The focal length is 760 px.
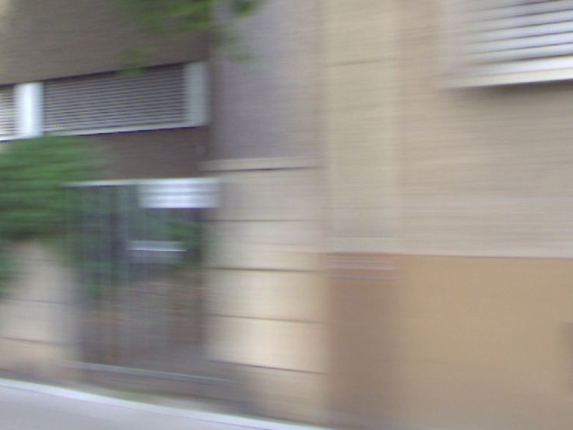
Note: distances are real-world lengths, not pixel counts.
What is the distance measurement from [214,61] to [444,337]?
10.7m

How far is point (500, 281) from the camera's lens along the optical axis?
456 centimetres

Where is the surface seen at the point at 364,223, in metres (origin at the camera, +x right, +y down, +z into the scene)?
(0.44, 0.05, 4.71)

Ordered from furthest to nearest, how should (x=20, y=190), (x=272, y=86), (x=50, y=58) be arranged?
1. (x=272, y=86)
2. (x=50, y=58)
3. (x=20, y=190)

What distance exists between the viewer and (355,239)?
4853mm

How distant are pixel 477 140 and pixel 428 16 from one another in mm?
741

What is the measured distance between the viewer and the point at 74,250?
5.77 metres

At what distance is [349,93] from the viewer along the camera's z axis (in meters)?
4.82

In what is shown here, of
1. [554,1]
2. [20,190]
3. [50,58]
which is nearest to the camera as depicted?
[554,1]

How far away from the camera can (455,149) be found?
4630 millimetres

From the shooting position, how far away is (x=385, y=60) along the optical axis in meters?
4.76

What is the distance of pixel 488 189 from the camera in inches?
180

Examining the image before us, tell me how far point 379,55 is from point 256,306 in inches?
66.5

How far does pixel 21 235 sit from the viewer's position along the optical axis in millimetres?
5649

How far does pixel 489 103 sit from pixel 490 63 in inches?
9.8

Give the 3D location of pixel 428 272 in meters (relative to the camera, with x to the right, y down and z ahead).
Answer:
(0.80, 0.32, 4.71)

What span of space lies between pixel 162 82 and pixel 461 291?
11.4 m

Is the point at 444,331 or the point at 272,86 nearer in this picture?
the point at 444,331

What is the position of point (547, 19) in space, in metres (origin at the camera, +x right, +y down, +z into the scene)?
(1.40, -1.03, 4.57)

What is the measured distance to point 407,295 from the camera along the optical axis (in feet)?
15.5

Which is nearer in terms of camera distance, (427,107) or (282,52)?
(427,107)

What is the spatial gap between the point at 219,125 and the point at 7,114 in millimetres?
5431

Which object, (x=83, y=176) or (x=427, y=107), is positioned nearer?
(x=427, y=107)
